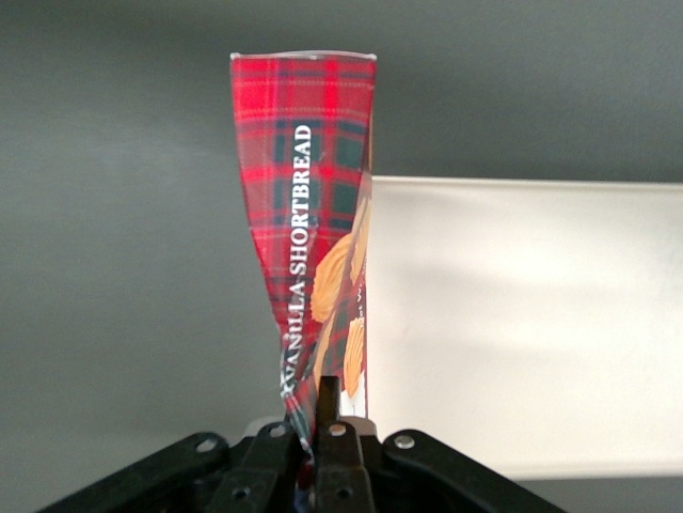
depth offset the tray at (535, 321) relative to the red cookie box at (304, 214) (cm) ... 24.9
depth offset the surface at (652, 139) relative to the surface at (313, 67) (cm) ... 24.2
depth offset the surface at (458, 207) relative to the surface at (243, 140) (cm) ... 23.5
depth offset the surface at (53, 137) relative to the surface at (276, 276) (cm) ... 20.9
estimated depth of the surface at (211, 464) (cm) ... 10.3
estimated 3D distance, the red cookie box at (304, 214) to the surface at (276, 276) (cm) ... 1.8
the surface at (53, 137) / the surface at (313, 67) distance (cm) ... 30.8
